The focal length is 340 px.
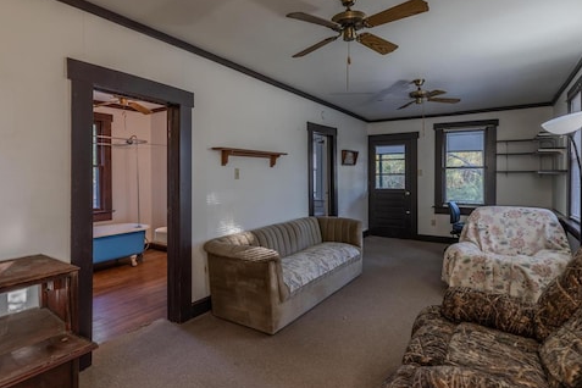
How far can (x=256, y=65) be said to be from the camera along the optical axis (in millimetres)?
3752

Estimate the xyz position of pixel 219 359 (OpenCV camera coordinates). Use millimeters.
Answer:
(-541, 1216, 2572)

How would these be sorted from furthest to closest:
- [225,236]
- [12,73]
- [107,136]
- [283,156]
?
1. [107,136]
2. [283,156]
3. [225,236]
4. [12,73]

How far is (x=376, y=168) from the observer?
25.0ft

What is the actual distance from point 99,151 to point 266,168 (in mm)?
3381

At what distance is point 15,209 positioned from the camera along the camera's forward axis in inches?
79.1

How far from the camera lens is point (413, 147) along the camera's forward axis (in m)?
7.23

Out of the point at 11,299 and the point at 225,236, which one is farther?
the point at 225,236

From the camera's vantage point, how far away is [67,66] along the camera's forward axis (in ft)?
7.24

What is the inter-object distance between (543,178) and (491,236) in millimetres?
2803

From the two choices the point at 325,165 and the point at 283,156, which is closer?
the point at 283,156

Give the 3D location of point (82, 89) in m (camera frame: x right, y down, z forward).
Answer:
(-1.49, -0.74, 2.30)

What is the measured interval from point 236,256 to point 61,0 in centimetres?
235

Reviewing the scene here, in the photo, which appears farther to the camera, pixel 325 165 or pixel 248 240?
pixel 325 165

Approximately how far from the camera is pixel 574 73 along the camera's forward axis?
4.41 m

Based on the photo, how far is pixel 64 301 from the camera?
1.91 meters

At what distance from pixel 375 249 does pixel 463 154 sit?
2.57 meters

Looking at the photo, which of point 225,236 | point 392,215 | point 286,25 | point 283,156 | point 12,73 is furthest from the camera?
point 392,215

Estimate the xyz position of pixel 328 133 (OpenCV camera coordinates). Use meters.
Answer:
(0.62, -1.03, 5.80)

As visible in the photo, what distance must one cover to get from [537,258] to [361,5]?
307cm

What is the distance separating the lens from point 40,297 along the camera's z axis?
6.82 feet

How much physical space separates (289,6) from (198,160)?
5.28 ft

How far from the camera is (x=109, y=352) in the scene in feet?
8.50
